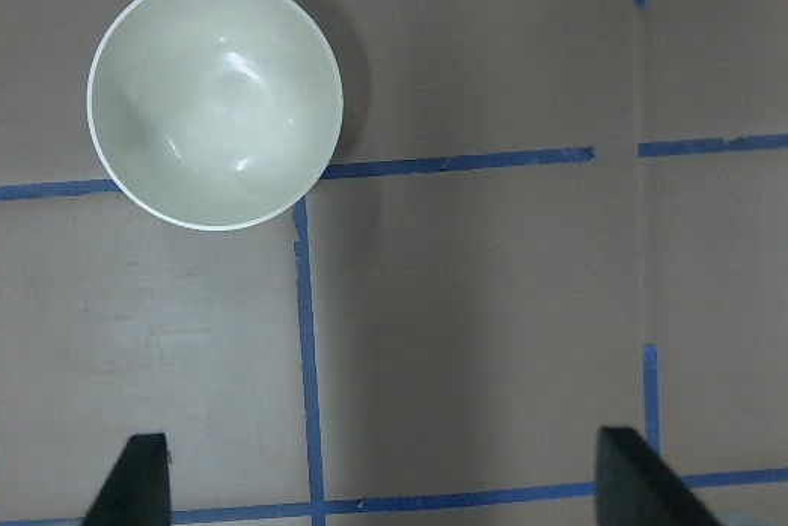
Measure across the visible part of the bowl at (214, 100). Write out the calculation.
Real span ≈ 15.0 cm
Edge pixels: (88, 101), (341, 101)
Apparent span = 341 - 88 = 253 px
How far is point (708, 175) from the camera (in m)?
0.481
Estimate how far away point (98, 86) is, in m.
0.415
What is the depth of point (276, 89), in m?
0.470
